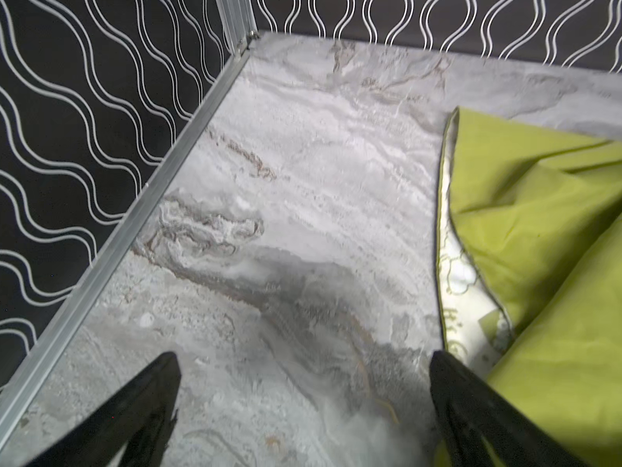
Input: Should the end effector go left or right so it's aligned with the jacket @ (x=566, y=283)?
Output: right
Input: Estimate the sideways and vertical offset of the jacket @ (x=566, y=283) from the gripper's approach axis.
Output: right by 18.0 cm, down by 3.0 cm
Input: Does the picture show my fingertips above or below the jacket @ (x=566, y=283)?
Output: below
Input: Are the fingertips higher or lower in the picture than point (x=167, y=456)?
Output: higher
